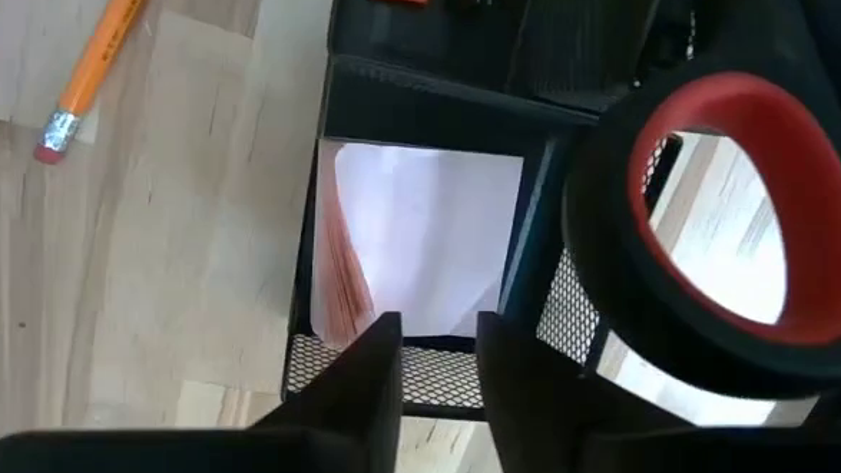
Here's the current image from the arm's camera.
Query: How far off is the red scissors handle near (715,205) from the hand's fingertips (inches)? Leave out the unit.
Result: 6.4
